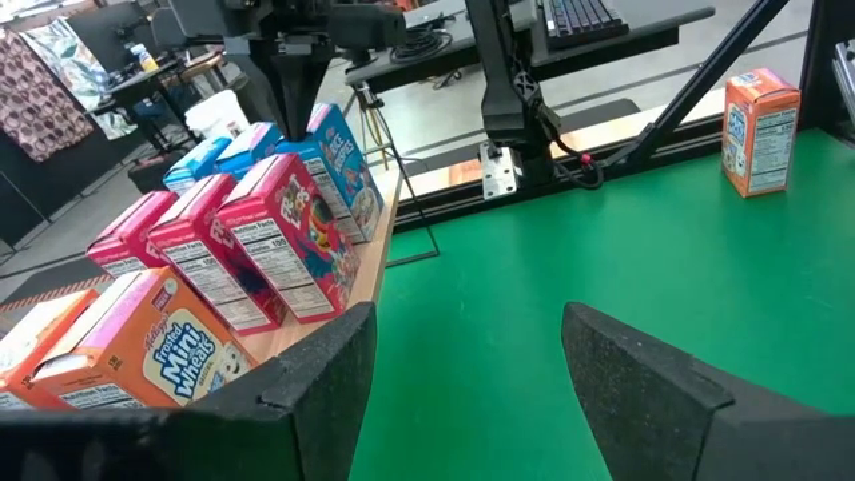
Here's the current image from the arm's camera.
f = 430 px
Report the horizontal and vertical correction that brings the gripper in line with the orange box @ x=147, y=353. (Unit: centimetres)
16.6 to the left / 8.1 down
What is the current distance between the fingertips and the blue box @ x=334, y=159 in centimetres? Number only.
31.6
How far forward until the jaws are level with the orange box @ x=147, y=353 in centimetres? Number only.
10.3
